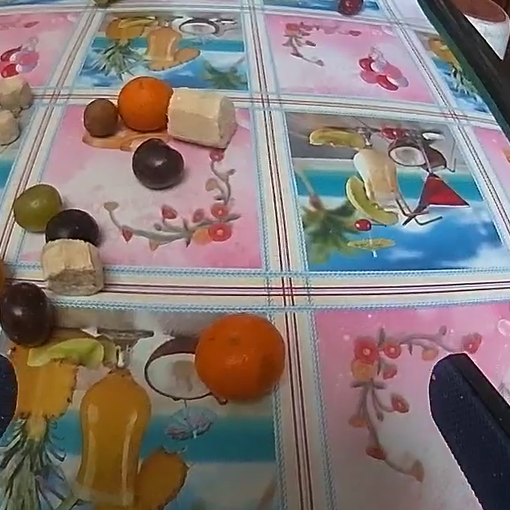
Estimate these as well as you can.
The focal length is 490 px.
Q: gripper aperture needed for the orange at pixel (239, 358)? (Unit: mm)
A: 35 mm
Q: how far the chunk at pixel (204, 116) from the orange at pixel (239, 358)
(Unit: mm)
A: 146 mm
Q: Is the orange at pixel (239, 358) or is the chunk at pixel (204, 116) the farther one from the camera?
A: The chunk
